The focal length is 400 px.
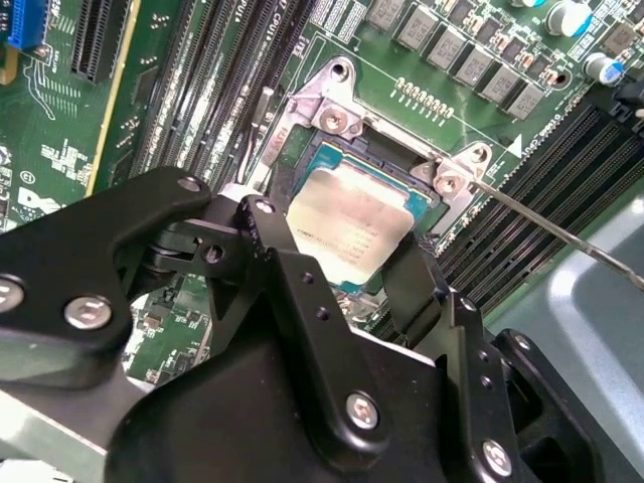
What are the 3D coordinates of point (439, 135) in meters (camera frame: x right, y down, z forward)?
(0.040, -0.035, 0.134)

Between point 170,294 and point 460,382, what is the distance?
13.6cm

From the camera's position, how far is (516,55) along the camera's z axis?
0.390ft

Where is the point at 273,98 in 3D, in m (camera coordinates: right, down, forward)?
(-0.015, -0.045, 0.127)

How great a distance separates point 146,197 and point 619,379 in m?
0.155

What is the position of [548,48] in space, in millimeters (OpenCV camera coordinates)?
(68, -57, 118)

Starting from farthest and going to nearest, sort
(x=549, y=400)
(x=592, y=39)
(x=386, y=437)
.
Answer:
(x=592, y=39), (x=549, y=400), (x=386, y=437)

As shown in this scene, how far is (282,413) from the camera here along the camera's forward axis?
0.063 metres

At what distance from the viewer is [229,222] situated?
10.7cm

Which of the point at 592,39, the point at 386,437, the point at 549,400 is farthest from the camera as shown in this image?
the point at 592,39

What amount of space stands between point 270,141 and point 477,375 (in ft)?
0.311

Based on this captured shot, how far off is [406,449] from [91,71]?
4.98 inches

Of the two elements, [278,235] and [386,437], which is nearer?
[386,437]

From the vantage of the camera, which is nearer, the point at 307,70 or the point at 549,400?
the point at 549,400

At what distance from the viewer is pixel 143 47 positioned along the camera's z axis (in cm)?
10.0

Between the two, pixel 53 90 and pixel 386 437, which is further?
pixel 53 90

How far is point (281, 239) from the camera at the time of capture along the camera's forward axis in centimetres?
10.0

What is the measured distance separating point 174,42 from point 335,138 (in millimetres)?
56

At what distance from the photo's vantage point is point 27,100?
0.130 metres

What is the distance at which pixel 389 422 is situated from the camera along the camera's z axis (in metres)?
0.063

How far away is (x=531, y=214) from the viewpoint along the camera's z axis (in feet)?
0.375

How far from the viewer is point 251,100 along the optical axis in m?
0.128

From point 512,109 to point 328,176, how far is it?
0.202 ft
